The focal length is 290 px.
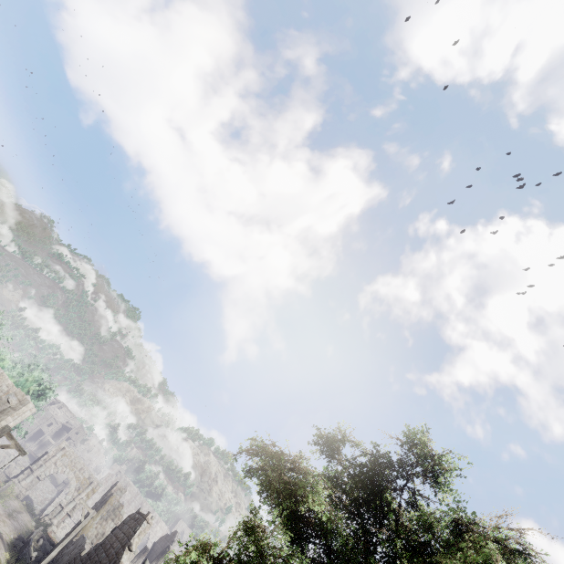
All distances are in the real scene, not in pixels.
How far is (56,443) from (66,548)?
53898 millimetres

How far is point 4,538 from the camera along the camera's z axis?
21.9 metres

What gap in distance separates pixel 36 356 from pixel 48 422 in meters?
14.9

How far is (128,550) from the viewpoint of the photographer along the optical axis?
1835 centimetres

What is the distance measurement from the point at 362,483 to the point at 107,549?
20.5 m

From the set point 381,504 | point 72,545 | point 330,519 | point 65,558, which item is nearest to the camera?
point 330,519

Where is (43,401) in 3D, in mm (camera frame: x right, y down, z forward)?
(-25154, 12531, 31335)

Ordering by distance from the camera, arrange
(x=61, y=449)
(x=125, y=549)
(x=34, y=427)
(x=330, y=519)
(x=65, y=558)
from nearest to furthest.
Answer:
(x=330, y=519) → (x=125, y=549) → (x=65, y=558) → (x=61, y=449) → (x=34, y=427)

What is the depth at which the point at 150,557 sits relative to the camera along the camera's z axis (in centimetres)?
3599

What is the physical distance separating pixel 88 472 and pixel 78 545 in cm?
1598

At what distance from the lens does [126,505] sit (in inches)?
2434

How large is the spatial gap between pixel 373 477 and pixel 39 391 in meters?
37.1

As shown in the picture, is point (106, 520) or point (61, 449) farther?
point (61, 449)

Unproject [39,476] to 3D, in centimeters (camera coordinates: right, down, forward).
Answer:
(-2866, 2306, 3531)

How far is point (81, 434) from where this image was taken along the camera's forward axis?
71.4 m

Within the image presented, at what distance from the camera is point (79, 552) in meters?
22.8

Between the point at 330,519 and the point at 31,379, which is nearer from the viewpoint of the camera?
the point at 330,519

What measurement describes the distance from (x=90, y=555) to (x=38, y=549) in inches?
446

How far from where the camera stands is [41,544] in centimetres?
2760

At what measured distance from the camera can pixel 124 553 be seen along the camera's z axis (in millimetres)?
18022

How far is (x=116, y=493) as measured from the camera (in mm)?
31231

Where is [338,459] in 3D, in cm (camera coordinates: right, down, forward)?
(219, 679, 1129)

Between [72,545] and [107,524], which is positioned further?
[107,524]
